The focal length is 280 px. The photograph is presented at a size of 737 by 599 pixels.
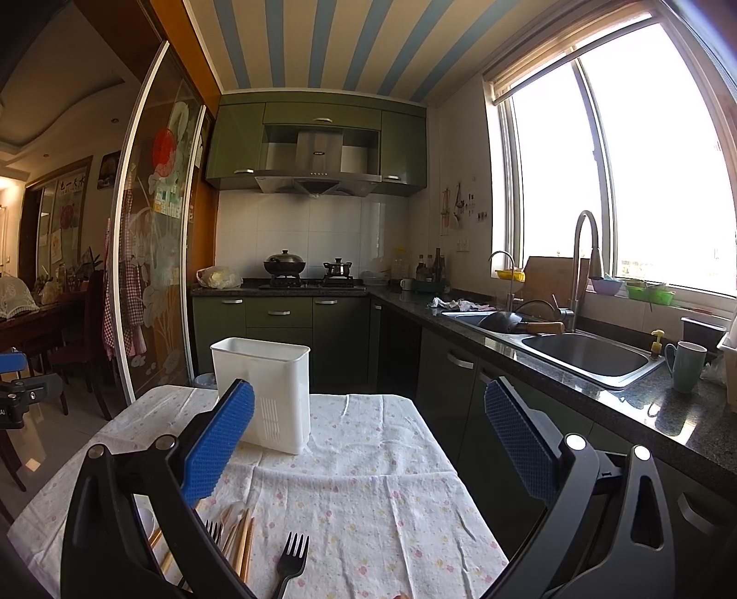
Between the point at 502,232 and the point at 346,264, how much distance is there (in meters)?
1.19

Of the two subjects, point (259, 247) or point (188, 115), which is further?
point (259, 247)

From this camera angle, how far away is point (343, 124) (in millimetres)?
1922

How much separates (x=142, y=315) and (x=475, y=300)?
1.82 metres

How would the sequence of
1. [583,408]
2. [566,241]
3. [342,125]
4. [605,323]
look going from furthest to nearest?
[342,125] > [566,241] > [605,323] > [583,408]

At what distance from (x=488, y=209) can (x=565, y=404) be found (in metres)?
1.39

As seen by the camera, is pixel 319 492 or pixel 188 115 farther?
pixel 188 115

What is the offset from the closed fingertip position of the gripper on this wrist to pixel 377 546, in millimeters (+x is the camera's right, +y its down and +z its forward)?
(11, 217, 89)

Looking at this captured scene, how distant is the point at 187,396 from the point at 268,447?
266mm

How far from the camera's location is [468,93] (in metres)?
1.52

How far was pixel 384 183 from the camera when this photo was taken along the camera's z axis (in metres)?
2.13

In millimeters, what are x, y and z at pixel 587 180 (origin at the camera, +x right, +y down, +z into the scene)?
(1054, -592, 947)

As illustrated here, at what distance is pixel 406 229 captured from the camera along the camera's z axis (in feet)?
8.43

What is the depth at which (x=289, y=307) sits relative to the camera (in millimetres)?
1888

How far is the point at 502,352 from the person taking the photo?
0.64 metres

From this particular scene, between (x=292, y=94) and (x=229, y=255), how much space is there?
1480 millimetres

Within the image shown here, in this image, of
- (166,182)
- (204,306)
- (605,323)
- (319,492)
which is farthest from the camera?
(204,306)

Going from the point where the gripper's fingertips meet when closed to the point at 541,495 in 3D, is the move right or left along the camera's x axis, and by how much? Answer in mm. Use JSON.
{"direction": "right", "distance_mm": 52}

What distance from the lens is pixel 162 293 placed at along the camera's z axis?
1346 mm

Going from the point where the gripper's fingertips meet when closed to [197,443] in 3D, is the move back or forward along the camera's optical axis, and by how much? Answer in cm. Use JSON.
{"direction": "back", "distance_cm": 6.1}

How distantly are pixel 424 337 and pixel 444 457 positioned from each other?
2.442 ft

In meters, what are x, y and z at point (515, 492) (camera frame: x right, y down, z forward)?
(0.365, 0.459, 0.510)

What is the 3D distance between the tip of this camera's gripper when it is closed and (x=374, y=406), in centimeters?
45.3

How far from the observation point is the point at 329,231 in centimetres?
241.9

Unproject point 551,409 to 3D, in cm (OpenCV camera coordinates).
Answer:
(37.0, 20.8, 45.1)

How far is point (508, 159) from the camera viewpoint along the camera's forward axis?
1.44m

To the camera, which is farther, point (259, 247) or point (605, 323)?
point (259, 247)
